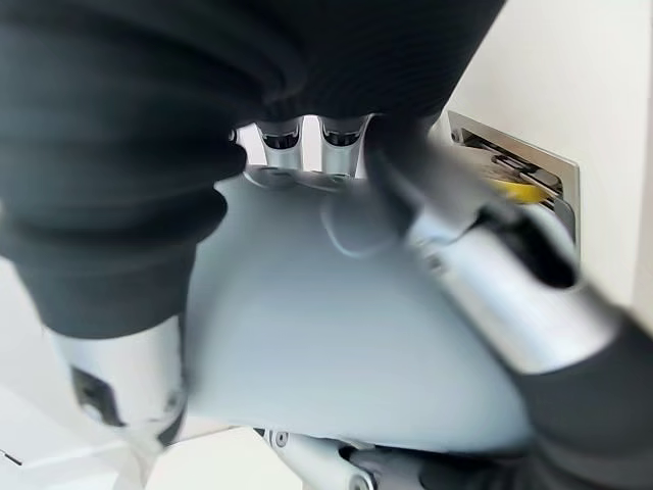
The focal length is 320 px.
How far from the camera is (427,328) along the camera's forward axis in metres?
0.090

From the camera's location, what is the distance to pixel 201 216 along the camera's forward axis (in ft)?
0.203

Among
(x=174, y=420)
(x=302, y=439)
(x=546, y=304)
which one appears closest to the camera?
(x=546, y=304)

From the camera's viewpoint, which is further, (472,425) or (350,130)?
(350,130)

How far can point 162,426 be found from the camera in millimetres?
81

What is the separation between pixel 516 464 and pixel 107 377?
0.103m

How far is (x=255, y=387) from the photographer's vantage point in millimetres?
96

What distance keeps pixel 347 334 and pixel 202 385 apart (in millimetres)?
45

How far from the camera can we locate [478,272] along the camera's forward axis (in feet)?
0.210

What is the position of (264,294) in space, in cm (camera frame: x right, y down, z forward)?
(-1.3, 0.9, 9.2)

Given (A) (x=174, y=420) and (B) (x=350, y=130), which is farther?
(B) (x=350, y=130)

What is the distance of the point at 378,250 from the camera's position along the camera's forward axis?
0.296ft

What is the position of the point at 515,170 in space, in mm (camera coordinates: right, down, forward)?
(281, -124, 441)

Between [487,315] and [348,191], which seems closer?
[487,315]

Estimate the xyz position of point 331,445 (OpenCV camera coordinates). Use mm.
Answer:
(7, 64, 112)

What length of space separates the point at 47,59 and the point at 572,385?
0.097 meters

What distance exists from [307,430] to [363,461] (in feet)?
0.079

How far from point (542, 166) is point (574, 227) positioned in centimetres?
7.9

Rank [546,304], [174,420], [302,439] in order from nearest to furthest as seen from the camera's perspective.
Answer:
1. [546,304]
2. [174,420]
3. [302,439]

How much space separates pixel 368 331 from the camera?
0.091 meters

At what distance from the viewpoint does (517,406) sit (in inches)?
3.52

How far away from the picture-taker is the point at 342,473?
0.108 m
